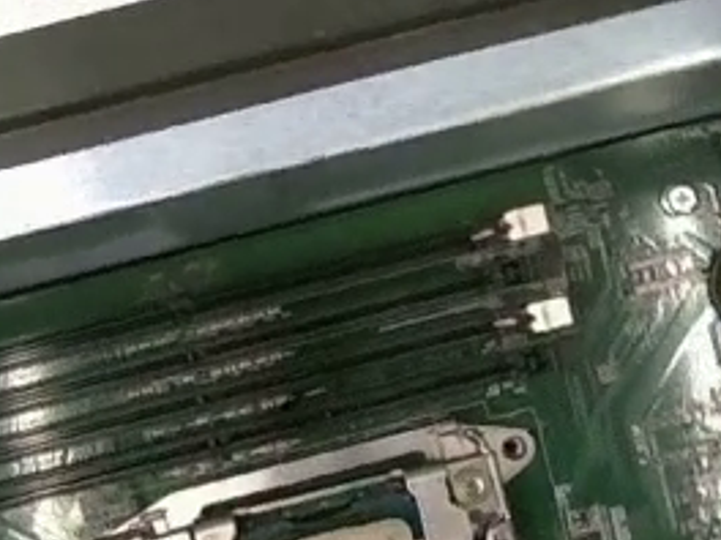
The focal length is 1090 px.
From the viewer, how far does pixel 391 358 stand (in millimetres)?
249

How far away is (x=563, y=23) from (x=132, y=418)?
16.7 centimetres

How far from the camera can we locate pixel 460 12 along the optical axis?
10.4 centimetres

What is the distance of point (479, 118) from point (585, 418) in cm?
16.2

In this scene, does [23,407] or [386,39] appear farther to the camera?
[23,407]

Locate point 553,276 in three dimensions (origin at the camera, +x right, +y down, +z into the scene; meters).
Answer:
(0.042, 0.002, 0.237)

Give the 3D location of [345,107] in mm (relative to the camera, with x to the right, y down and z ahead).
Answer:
(-2, -15, 103)

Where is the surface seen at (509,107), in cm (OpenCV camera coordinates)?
(1.4, -1.5, 10.5)

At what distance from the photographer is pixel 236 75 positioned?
10.3 centimetres

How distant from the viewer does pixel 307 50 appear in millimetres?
103

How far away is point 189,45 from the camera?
0.101m

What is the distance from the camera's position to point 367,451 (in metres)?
0.248

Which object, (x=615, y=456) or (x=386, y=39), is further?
(x=615, y=456)

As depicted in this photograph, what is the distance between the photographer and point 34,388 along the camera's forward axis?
244 millimetres

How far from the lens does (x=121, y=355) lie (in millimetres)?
246

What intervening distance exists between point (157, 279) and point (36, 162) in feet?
0.484

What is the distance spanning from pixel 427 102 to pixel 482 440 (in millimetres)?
153

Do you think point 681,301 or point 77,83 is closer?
point 77,83

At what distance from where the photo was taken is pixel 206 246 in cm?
24.9

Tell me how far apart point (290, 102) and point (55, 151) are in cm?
2.3

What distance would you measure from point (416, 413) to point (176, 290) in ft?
0.203
